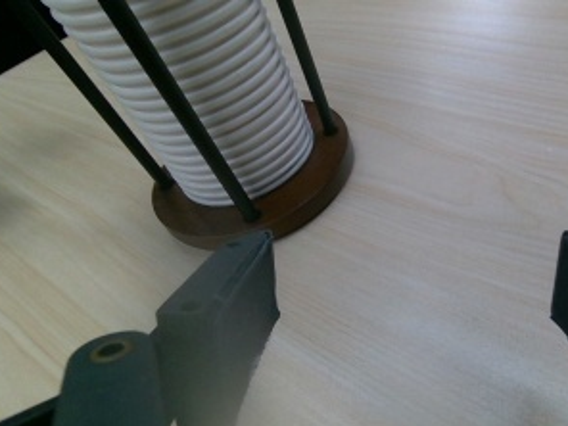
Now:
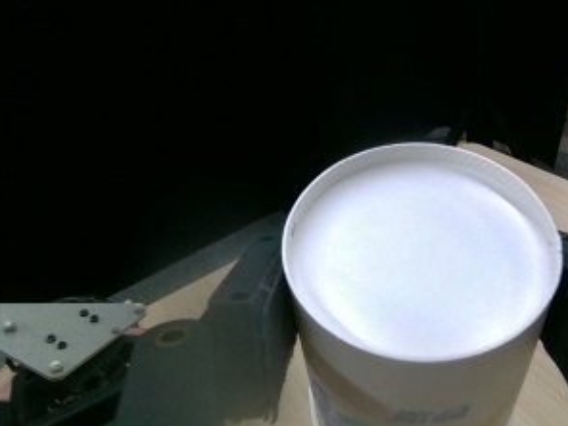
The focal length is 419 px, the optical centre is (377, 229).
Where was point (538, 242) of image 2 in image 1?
moved
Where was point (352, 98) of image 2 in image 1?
out of view
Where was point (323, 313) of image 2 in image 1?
moved
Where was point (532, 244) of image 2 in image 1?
moved
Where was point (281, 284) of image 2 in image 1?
on the gripper
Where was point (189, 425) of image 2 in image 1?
on the gripper
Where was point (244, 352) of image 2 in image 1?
on the gripper
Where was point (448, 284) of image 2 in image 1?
out of view
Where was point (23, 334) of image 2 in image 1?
out of view
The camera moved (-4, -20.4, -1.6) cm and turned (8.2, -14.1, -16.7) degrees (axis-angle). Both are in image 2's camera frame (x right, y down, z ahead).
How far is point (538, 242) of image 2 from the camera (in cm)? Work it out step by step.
In image 1: it moved, so can't triangulate
Depth by eye ≈ 8.2 cm
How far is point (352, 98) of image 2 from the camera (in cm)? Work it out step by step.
In image 1: out of view, so can't triangulate
Depth by eye ≈ 126.9 cm
